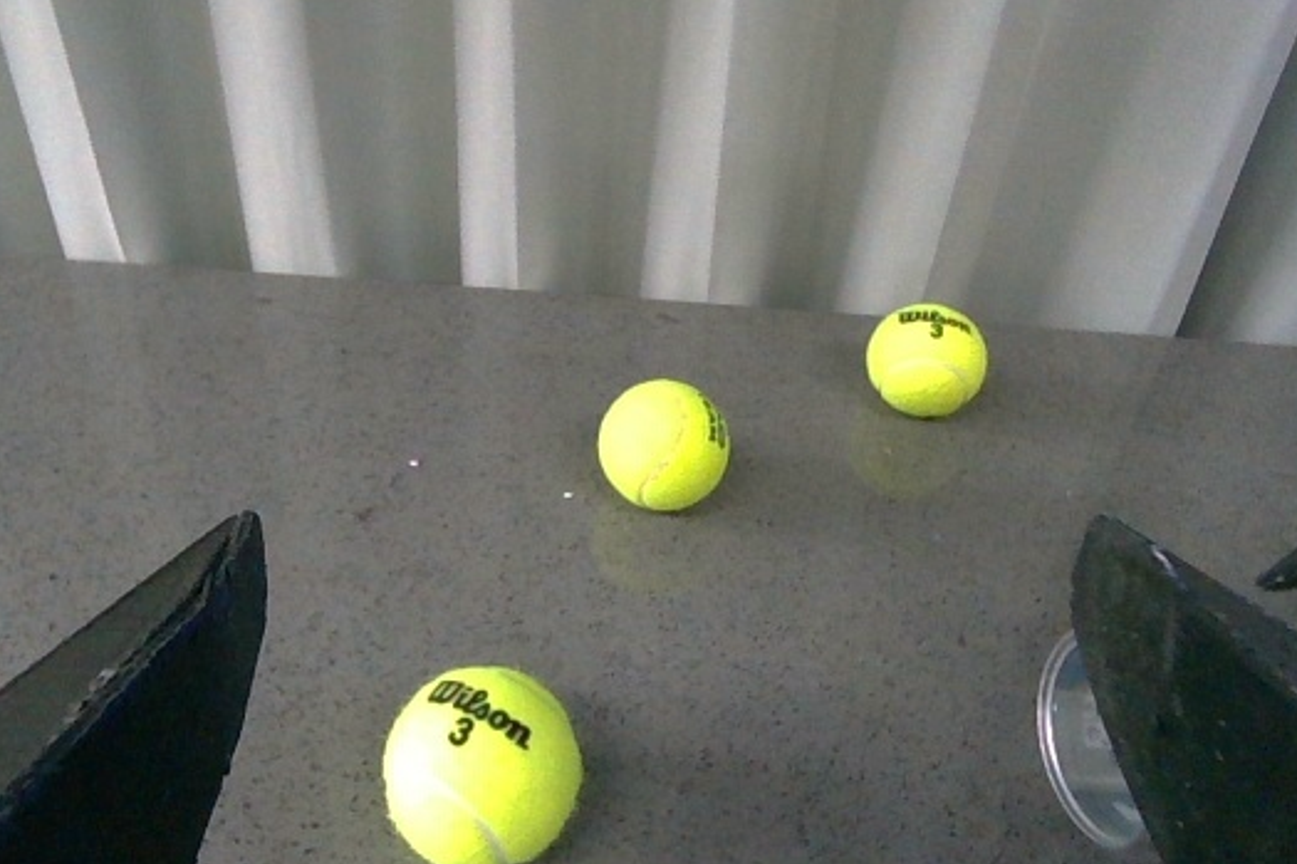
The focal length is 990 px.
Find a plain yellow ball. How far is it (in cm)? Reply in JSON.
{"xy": [926, 347], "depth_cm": 57.9}
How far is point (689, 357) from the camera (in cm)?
65.8
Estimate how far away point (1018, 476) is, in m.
0.56
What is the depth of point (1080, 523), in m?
0.53
